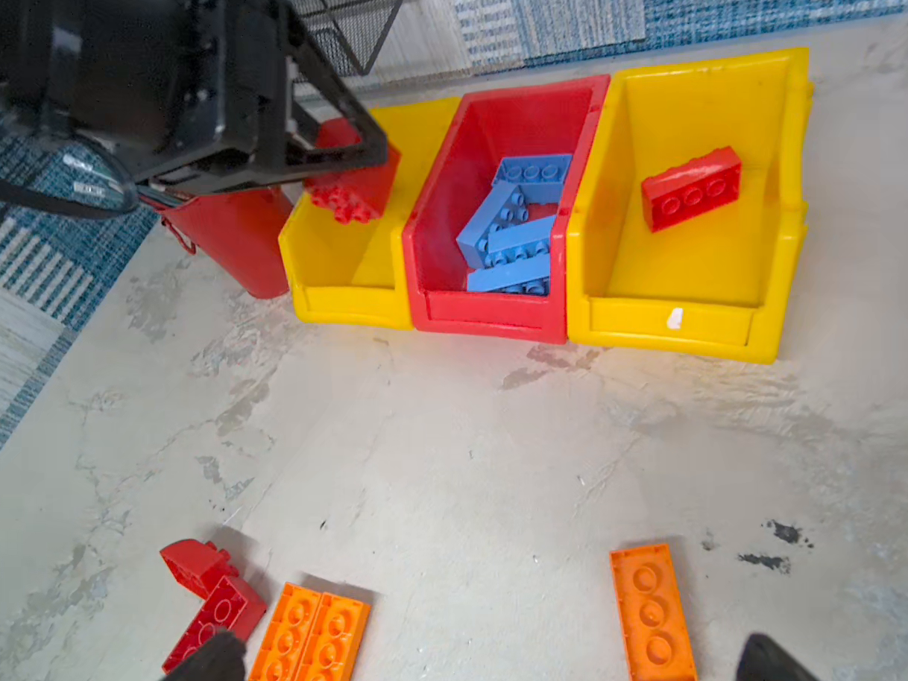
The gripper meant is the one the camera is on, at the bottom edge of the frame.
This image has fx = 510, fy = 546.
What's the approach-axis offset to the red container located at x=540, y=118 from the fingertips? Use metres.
0.378 metres
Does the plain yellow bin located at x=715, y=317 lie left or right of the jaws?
Right
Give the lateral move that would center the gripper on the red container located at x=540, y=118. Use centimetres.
Right: 4.4 centimetres
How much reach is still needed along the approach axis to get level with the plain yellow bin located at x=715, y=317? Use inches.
8.2 inches
